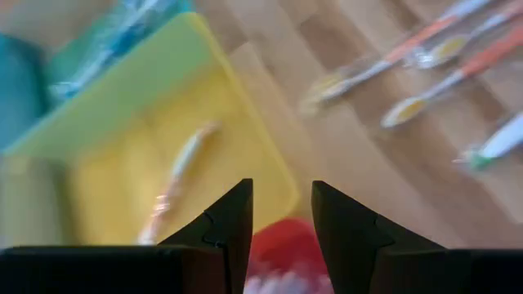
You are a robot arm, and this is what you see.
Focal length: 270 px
Prompt: If an object sitting exactly at the photo's centre swapped places with the teal tray at pixel column 20, row 86, which way would that object move, left or right?
Response: left

Prompt: Which side edge of the image is the yellow tray at pixel column 155, row 106 not close to, right or left?
Response: right

